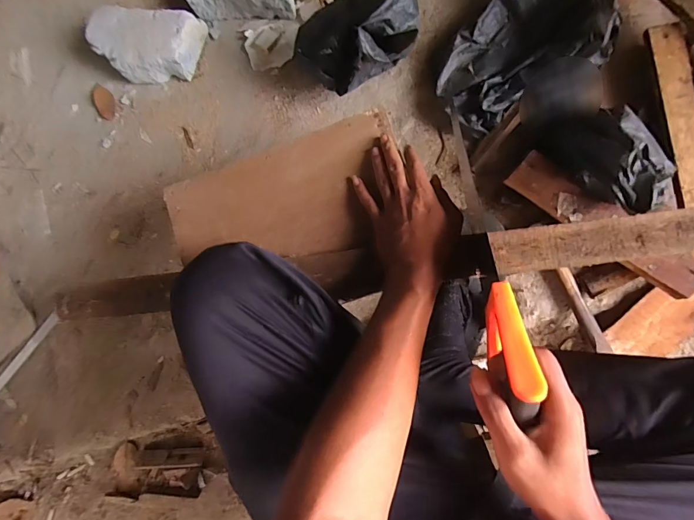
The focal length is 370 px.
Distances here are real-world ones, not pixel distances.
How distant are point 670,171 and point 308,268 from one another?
52.7 centimetres

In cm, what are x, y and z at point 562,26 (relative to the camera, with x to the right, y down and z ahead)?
(34.4, -37.6, 59.5)

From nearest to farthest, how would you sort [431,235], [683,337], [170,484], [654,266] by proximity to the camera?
1. [431,235]
2. [654,266]
3. [683,337]
4. [170,484]

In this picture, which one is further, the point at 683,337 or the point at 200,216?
the point at 683,337

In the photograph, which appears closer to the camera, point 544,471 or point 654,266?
point 544,471

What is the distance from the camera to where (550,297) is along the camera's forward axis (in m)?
0.636

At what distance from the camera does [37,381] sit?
733 millimetres

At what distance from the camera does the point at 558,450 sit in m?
0.276

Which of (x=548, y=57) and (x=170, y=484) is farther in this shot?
(x=170, y=484)

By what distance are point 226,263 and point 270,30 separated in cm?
57.9

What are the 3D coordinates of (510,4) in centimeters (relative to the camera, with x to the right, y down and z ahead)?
(27.5, -43.1, 62.1)

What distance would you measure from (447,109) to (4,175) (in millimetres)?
934

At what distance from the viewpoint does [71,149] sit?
755 millimetres

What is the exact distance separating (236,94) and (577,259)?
64.9cm

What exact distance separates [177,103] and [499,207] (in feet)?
2.144

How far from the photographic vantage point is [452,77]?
0.638 metres

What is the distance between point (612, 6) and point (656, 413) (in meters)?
0.573

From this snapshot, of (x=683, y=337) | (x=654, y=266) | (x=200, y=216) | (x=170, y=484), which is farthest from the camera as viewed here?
(x=170, y=484)

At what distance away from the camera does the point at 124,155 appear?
2.444 feet

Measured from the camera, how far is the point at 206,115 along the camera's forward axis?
2.365ft

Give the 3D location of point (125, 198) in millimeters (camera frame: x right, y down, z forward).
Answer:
(-451, -125, 736)

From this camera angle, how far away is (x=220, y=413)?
31.8cm

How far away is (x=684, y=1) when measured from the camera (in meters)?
0.563
